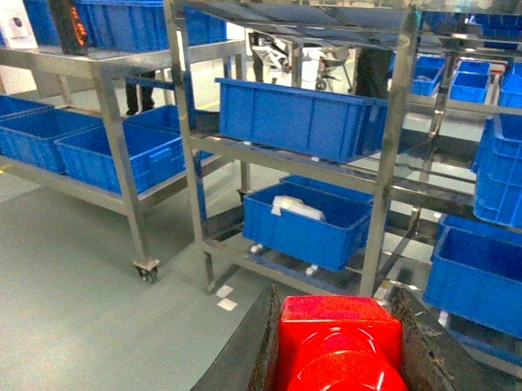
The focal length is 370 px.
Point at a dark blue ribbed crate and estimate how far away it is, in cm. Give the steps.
Position in the image: (302, 116)
Endpoints: (294, 151), (302, 89)
Size in the image = √((302 - 294)² + (151 - 89)²) = 63 px
Actual size ≈ 17.6 cm
Distance from the camera = focal length · actual size / size in the image = 370 · 17.6 / 63 = 103.4 cm
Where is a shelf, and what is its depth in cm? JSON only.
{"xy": [392, 147], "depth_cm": 86.3}
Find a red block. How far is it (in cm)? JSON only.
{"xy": [340, 361], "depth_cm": 7.7}
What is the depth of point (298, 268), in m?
1.459
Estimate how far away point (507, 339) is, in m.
1.152
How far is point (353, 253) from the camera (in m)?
1.368
